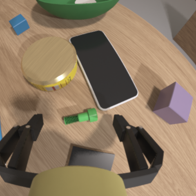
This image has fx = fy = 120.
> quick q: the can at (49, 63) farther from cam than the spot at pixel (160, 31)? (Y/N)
N
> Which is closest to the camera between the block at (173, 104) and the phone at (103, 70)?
The block is closer to the camera.
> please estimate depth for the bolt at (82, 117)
The camera is 15.9 centimeters from the bolt at (82, 117).
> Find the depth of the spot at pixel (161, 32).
That's 116.0 centimeters.
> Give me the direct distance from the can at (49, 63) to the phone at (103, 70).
It's about 8.2 centimeters.
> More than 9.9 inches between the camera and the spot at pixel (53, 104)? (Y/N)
N
